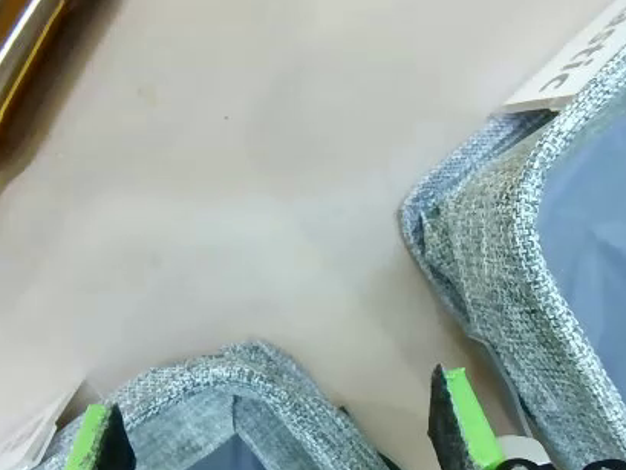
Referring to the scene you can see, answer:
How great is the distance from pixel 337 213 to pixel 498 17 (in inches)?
5.32

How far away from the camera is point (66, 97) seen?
0.891 ft

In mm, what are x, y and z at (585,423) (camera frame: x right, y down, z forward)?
(84, 55, 148)

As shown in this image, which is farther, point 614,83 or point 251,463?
point 251,463

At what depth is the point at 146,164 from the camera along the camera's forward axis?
0.264 meters

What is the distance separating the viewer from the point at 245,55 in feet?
0.882

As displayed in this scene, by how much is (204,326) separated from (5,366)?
11.4 cm

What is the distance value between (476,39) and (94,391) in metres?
0.261

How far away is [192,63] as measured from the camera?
0.886 feet

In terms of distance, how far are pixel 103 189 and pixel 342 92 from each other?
0.419ft

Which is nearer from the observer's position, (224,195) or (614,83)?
(614,83)

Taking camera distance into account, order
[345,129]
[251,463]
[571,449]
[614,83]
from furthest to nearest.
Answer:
[345,129] → [251,463] → [571,449] → [614,83]

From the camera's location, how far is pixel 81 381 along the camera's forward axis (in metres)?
0.252

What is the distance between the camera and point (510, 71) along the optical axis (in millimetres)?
261

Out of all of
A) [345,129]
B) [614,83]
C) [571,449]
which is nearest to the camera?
[614,83]

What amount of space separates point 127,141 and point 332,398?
0.527ft

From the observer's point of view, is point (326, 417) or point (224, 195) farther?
point (224, 195)

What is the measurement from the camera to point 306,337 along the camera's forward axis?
250mm

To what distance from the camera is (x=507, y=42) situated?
263mm

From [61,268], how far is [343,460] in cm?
17.3

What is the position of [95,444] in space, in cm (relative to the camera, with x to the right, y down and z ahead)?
(-4.8, 4.7, 11.1)

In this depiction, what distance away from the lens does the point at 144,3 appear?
0.906 ft

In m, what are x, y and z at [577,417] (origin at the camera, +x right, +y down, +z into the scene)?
(0.082, 0.054, 0.149)
